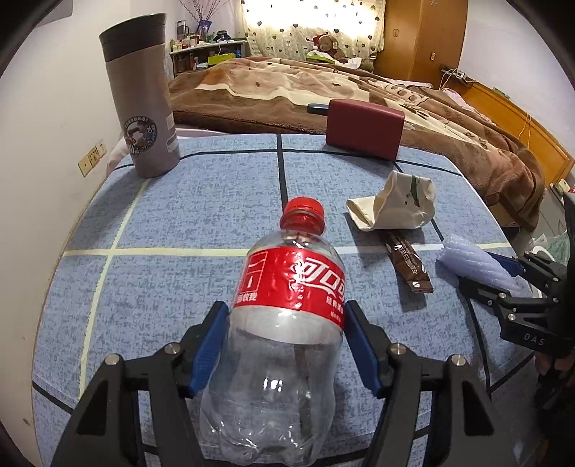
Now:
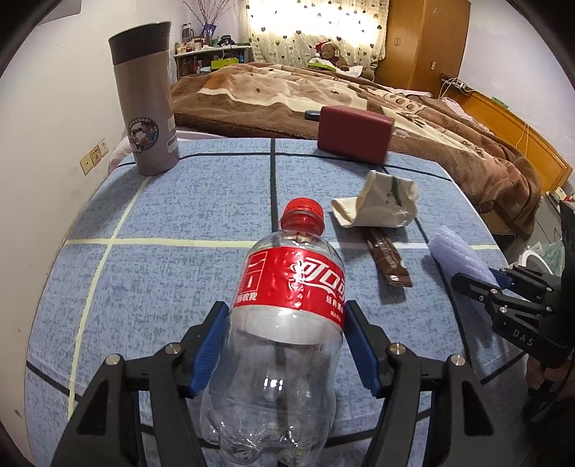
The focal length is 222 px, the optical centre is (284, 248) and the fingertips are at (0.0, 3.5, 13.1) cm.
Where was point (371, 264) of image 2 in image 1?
[390, 269]
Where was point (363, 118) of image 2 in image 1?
[373, 111]
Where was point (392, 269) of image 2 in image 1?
[414, 275]
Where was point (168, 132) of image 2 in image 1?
[167, 130]
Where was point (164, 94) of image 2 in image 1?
[161, 91]
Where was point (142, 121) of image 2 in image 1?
[139, 121]
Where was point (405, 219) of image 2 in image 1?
[423, 220]
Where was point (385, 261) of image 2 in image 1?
[405, 265]
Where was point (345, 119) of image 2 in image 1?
[355, 113]
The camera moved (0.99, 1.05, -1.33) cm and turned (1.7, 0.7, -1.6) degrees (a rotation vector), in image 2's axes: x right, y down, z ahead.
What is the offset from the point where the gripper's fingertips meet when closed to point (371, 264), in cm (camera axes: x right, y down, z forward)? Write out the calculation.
Match in image 1: (390, 269)
Lens distortion: too large to triangulate
Depth ~ 17.9 cm
Right of the camera ~ 7.4 cm
Down from the camera ~ 1.4 cm
From the fingertips = (right, down, depth) - fingertips = (7.4, 1.4, 17.9) - (0.0, 3.5, 13.1) = (7.4, -2.1, 4.8) cm
Between the fingers? no
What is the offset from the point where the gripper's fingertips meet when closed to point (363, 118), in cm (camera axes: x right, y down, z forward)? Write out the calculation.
Match in image 1: (373, 111)
Lens distortion: too large to triangulate
Depth ~ 23.5 cm
Right of the camera ~ 10.2 cm
Down from the camera ~ -16.7 cm
From the fingertips = (right, down, depth) - fingertips = (10.2, -16.7, 23.5) - (0.0, 3.5, 13.1) = (10.2, -20.2, 10.4) cm
Between the fingers? no
